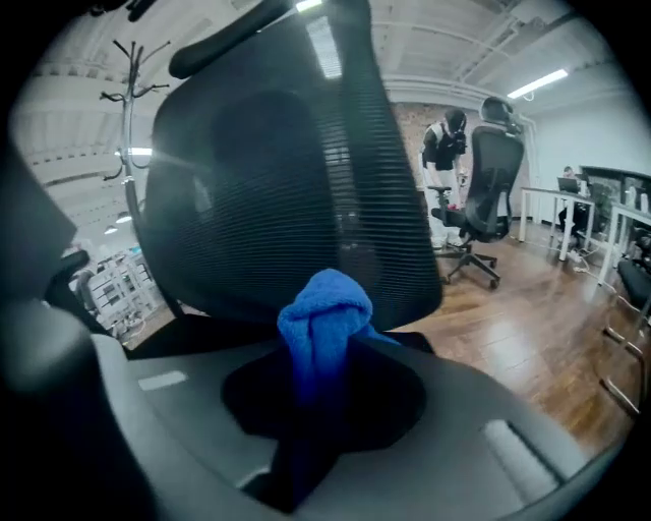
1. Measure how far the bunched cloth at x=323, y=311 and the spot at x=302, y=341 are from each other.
0.8 inches
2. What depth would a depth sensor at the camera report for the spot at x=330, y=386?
2.9 inches
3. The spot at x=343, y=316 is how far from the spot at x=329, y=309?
0.4 inches
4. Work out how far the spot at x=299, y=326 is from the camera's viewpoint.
3.1 inches
